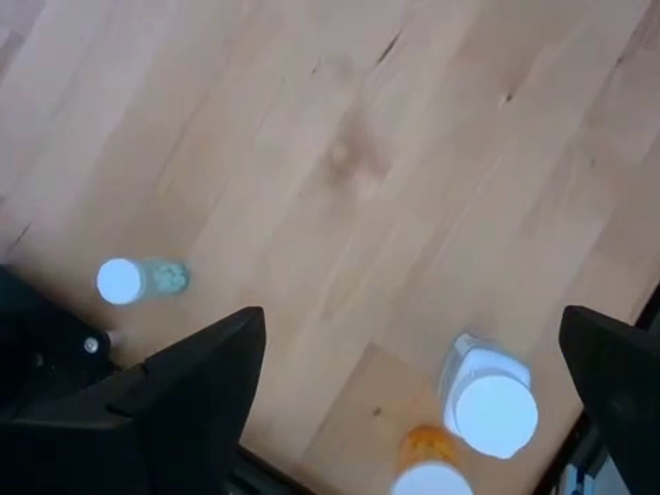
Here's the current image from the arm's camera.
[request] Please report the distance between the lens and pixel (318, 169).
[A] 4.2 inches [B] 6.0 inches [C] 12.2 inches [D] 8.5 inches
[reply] [C] 12.2 inches
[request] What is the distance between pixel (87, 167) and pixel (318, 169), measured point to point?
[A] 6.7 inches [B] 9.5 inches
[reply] [A] 6.7 inches
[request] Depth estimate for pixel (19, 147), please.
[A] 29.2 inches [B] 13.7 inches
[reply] [B] 13.7 inches
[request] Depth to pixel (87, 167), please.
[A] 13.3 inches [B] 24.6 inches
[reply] [A] 13.3 inches
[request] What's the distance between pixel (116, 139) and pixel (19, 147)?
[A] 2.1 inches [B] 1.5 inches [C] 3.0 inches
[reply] [C] 3.0 inches
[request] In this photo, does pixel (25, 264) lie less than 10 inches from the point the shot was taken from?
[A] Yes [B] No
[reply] [B] No
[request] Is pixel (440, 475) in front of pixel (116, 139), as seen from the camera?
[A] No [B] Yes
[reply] [B] Yes
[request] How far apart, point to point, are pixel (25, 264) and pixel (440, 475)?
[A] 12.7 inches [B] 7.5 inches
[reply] [A] 12.7 inches
